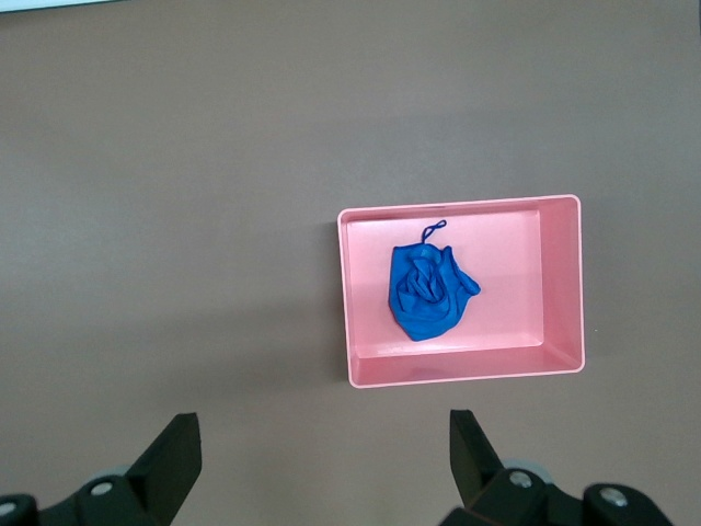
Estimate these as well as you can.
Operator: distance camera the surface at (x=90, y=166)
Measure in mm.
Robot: Somewhere near 645 mm.
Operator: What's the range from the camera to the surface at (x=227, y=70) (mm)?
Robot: Depth: 635 mm.
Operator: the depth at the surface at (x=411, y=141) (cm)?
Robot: About 64.4 cm.
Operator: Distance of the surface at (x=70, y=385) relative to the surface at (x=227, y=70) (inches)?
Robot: About 21.8 in apart.
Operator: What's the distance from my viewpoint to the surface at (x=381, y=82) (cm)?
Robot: About 63.6 cm.
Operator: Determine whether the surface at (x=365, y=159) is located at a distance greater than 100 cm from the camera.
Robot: No
